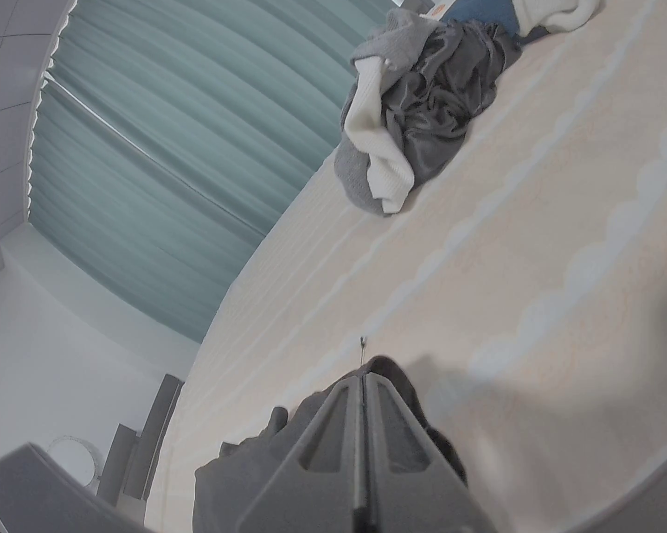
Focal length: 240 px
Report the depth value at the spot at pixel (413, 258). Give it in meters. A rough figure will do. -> 0.17 m.
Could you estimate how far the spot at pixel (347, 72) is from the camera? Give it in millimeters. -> 1143 mm.
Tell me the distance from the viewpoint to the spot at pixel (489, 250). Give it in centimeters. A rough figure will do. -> 12 cm.
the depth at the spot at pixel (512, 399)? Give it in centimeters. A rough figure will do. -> 7 cm.
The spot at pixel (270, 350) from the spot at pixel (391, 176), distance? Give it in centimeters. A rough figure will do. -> 26 cm.
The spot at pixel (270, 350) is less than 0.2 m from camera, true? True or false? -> False.
